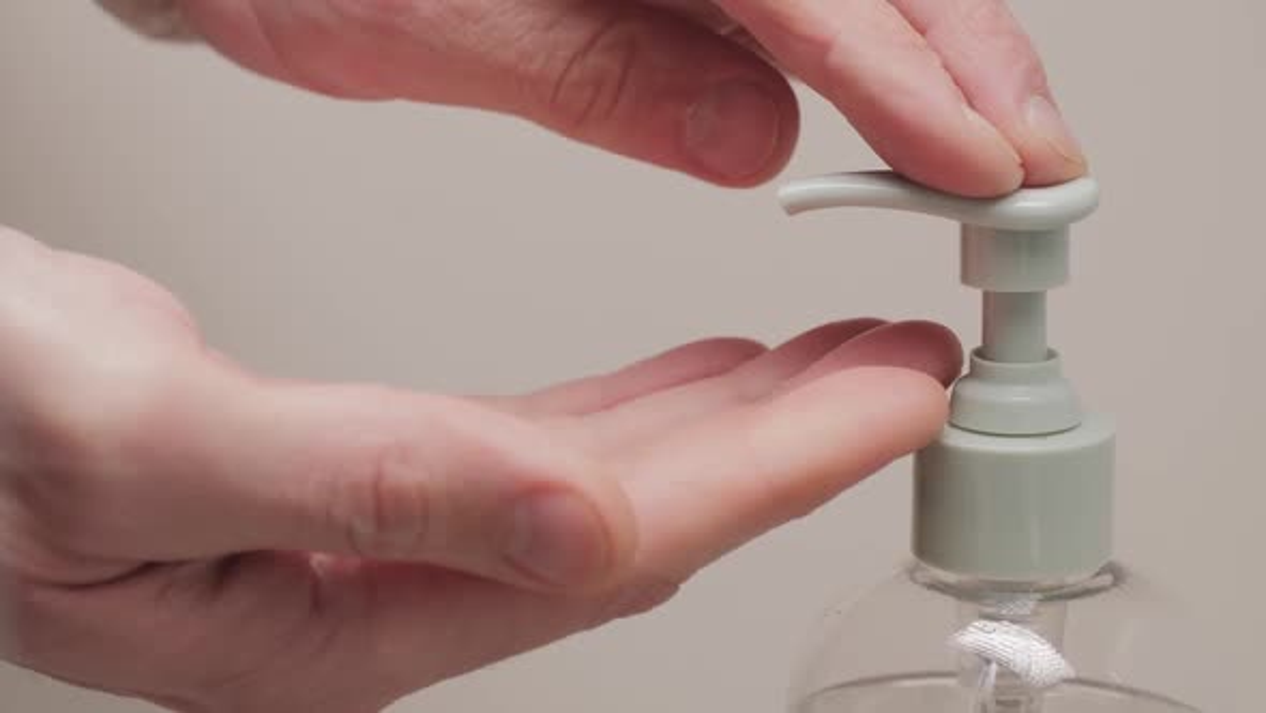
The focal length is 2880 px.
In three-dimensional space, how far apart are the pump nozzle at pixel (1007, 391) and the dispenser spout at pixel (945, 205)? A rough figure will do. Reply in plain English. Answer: Best guess: 3 cm.
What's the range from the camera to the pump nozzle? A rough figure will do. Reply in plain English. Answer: I'd estimate 45 cm.
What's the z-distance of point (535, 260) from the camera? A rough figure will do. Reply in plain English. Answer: I'd estimate 64 cm.
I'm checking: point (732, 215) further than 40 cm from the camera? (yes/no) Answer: Yes.
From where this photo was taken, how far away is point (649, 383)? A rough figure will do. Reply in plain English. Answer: Point (649, 383) sits about 46 cm away.
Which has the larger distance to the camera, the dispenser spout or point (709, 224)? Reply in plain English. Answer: That would be point (709, 224).
